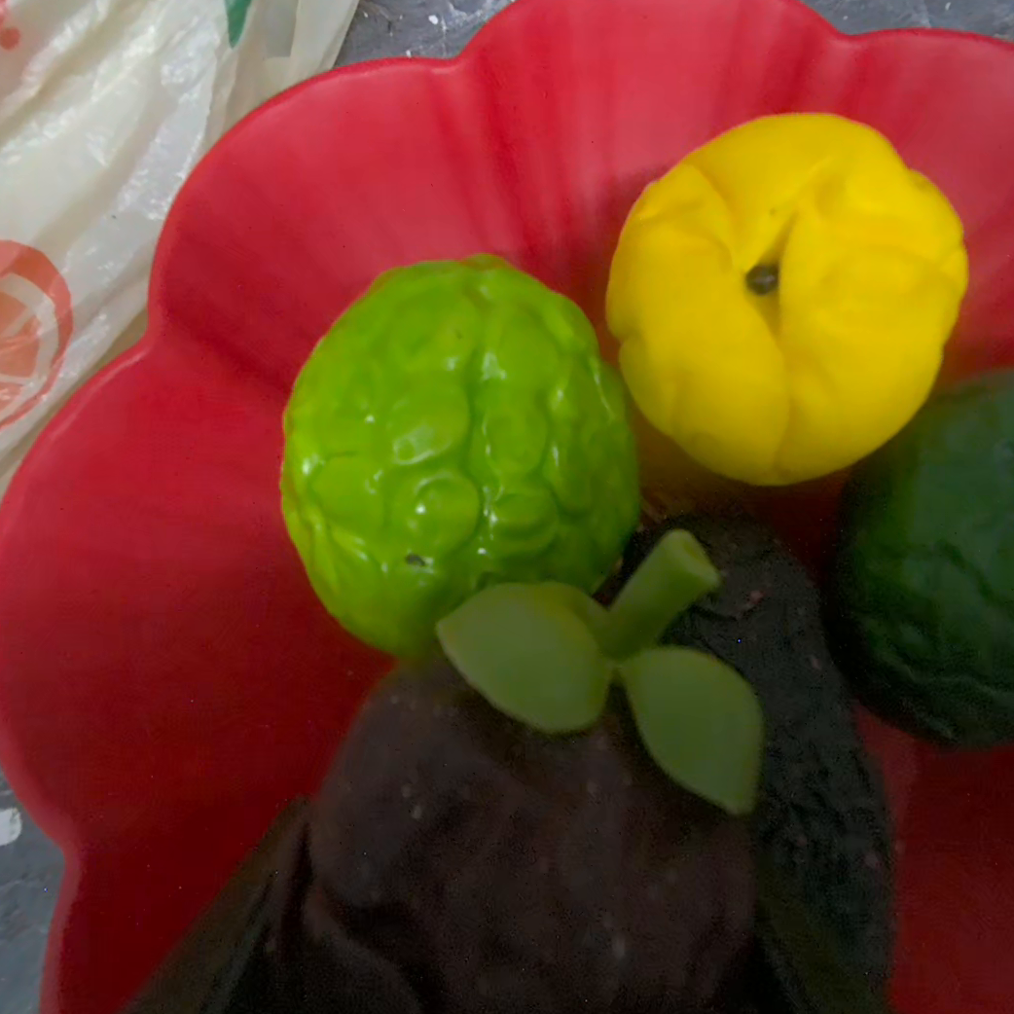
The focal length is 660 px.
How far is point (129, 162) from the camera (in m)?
0.138
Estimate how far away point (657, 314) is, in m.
0.120
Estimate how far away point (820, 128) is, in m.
0.115
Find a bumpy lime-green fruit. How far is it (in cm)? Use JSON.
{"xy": [461, 474], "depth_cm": 10.4}
